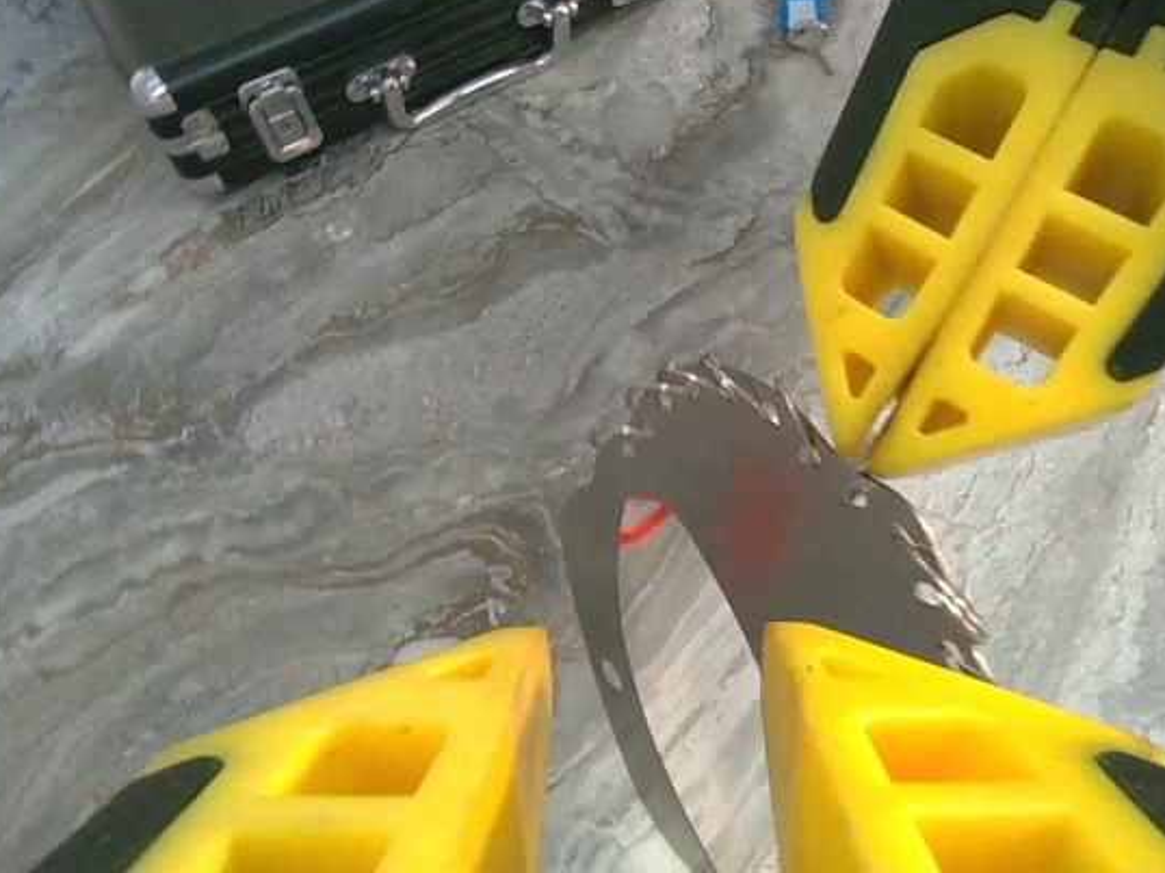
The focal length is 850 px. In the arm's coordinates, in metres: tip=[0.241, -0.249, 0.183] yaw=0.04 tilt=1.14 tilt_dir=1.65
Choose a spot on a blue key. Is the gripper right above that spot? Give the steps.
Blue key: at (808, 11)
Where the gripper would land: below the picture
Offset right in the picture ~ 0.074 m
Offset up in the picture ~ 0.408 m
Picture right, in the arm's axes = (cos(yaw), sin(yaw)) = (cos(0.04), sin(0.04)) = (0.999, 0.040)
Picture up, in the arm's axes = (-sin(yaw), cos(yaw)) = (-0.040, 0.999)
Move = offset right * picture right + offset up * picture up = 0.074 * (0.999, 0.040) + 0.408 * (-0.040, 0.999) = (0.058, 0.411) m
New position = tip + move = (0.241, -0.249) + (0.058, 0.411) = (0.299, 0.162) m
Distance to move = sqrt(0.058**2 + 0.411**2) = 0.415 m
Lined up (within 0.02 m)? 0.415 >= 0.02, so no
